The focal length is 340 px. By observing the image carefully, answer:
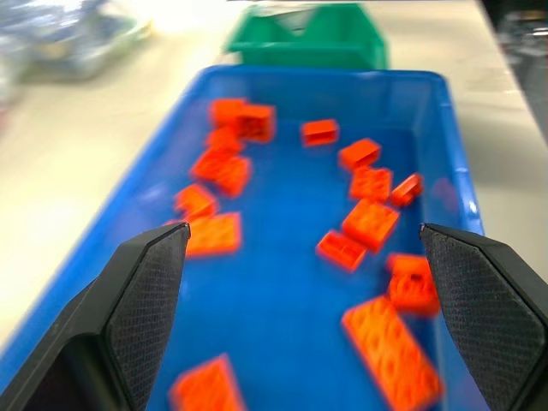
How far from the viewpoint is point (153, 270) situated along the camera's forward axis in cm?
7.5

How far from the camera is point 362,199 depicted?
271 millimetres

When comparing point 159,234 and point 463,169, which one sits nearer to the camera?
point 159,234

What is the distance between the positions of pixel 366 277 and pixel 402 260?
3.0 cm

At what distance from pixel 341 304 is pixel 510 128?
0.269 metres

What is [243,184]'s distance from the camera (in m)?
0.296

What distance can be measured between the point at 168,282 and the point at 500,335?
0.073 meters

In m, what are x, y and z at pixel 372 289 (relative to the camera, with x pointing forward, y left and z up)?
(0.224, -0.065, -0.054)

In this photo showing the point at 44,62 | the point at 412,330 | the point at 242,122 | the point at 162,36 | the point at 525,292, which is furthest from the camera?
the point at 162,36

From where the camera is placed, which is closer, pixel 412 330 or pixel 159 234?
pixel 159 234

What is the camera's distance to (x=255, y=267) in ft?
0.794

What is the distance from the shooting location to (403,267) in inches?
8.14

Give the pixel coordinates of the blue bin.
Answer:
(453, 170)

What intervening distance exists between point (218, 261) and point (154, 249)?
0.175m

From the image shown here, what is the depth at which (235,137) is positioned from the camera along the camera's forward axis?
1.099ft

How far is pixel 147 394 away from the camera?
6.9cm

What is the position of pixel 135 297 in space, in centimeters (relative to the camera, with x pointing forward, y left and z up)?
(6.6, 2.7, -1.8)

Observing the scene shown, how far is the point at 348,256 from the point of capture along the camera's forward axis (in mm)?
236
